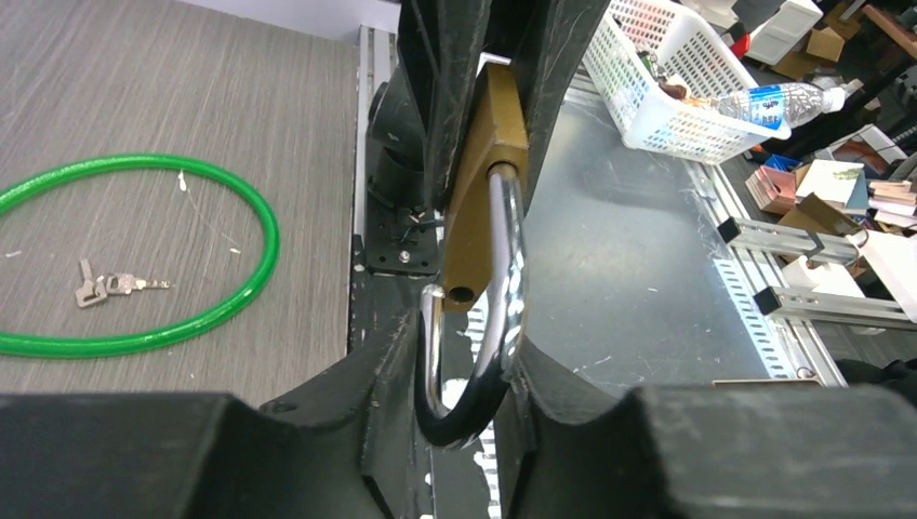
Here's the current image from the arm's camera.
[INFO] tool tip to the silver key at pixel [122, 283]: 0.31 meters
